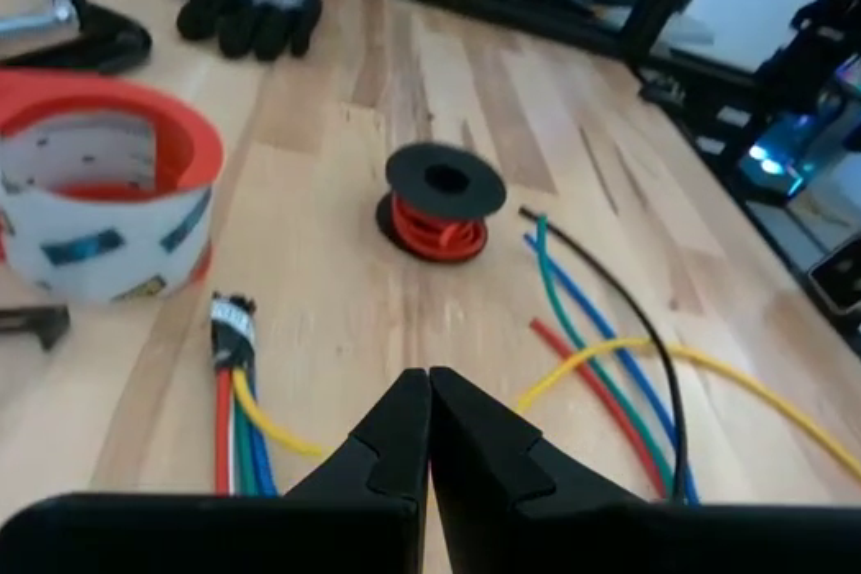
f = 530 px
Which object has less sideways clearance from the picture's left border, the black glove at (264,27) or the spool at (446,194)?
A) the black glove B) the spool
A

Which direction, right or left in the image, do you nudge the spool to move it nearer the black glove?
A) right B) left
B

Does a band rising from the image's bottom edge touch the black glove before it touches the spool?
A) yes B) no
B

